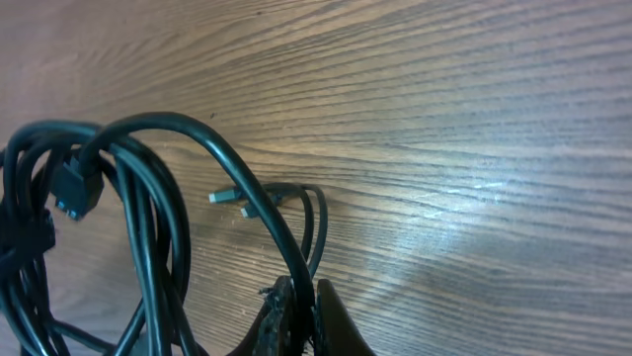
1. I need the actual distance from the point at <511, 316> to the point at <40, 312>, not the on-screen one.
9.7 inches
2. Is the point at <137, 24> more in the foreground than the point at <78, 134>? Return a boolean.
false
3. How long would a straight line from the point at <78, 134> to the point at <137, 24> be?
12.8 inches
4. Quick check: how far is the point at <577, 261> from the point at <197, 200>?
10.6 inches
5. The point at <190, 310> further away than the point at <577, 261>? Return a boolean.
true
6. depth from camera for the point at <40, 312>
6.3 inches
7. The point at <197, 200> closer than the point at <511, 316>? Return a boolean.
false
